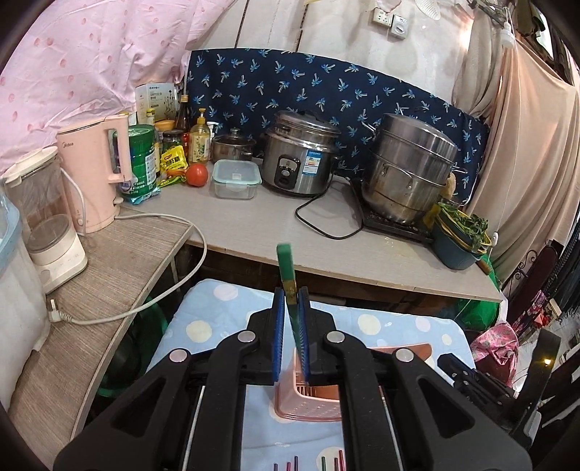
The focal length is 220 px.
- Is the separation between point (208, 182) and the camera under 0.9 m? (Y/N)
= Y
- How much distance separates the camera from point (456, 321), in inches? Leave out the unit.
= 29.6
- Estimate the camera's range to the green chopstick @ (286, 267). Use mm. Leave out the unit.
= 106
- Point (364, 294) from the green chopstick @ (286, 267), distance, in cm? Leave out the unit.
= 64.1
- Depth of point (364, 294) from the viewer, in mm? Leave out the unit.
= 673
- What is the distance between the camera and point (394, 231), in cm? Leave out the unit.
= 65.0
